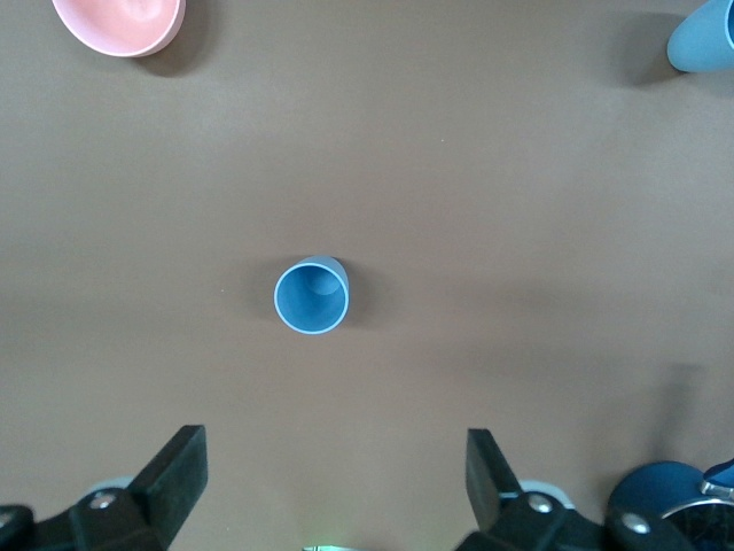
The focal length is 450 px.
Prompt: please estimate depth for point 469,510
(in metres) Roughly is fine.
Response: around 0.66 m

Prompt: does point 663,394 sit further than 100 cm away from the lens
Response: nope

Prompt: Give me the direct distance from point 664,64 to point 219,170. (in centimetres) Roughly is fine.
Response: around 54 cm

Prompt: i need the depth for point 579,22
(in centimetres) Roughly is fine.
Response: around 50 cm

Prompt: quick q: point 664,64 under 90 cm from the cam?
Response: yep

